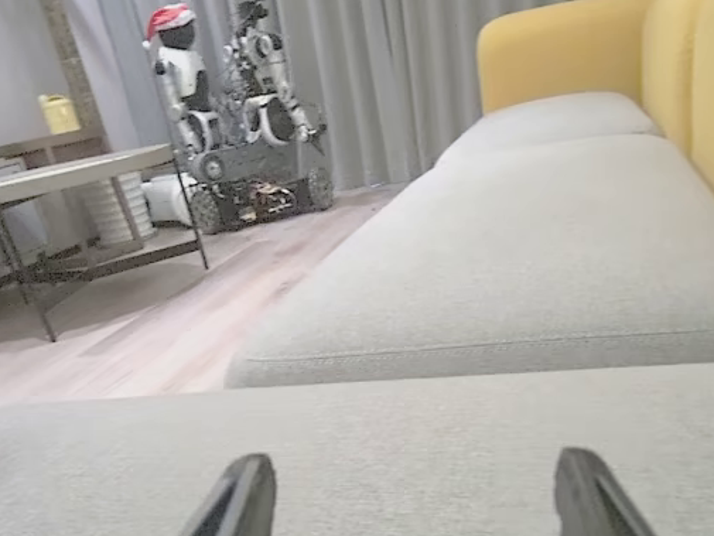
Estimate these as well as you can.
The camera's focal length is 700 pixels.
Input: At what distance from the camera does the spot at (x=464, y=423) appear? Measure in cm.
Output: I'd estimate 38 centimeters.
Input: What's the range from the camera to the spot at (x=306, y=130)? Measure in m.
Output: Depth: 3.56 meters.
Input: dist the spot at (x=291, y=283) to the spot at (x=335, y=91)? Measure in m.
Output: roughly 1.88 meters
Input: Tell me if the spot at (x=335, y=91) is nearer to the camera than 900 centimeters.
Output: Yes
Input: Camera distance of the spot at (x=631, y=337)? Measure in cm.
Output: The spot at (x=631, y=337) sits about 58 centimeters away.
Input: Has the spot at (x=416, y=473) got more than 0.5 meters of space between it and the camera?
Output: No
